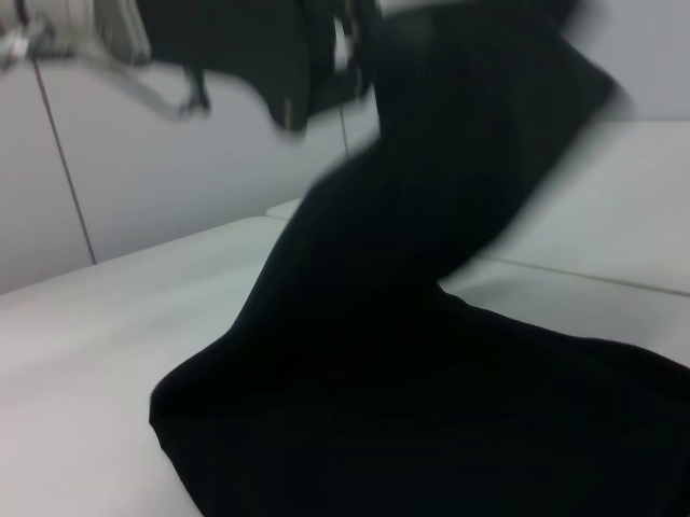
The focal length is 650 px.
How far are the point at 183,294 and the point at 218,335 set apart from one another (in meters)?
0.12

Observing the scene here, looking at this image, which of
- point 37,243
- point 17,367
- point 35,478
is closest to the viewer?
point 35,478

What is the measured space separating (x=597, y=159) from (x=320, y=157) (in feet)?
1.30

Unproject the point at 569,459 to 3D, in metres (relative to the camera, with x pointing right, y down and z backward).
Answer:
(0.101, 0.092, -0.306)

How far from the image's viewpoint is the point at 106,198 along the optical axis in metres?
0.83

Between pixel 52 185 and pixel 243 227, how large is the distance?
0.752 feet

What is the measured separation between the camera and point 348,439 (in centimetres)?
34.8

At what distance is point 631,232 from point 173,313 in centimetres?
41.5

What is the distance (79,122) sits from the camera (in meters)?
0.79

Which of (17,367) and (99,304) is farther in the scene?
(99,304)

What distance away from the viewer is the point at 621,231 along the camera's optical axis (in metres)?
0.60

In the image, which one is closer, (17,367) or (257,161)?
(17,367)

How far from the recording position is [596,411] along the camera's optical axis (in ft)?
1.11

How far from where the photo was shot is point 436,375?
397 mm

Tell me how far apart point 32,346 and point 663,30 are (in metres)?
0.93

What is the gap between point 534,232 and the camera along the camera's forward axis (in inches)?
24.94

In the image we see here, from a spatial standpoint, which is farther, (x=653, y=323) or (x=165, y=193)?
(x=165, y=193)

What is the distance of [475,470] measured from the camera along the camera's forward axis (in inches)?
12.13

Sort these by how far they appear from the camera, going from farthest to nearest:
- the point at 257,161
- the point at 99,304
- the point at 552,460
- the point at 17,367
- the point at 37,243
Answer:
the point at 257,161 > the point at 37,243 > the point at 99,304 > the point at 17,367 > the point at 552,460

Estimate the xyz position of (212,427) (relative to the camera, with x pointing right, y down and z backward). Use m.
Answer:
(-0.081, 0.097, -0.383)

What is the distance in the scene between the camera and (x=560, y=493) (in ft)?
0.93

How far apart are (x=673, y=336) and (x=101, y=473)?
34.3 cm

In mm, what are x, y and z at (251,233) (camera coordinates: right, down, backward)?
(-122, -33, -801)
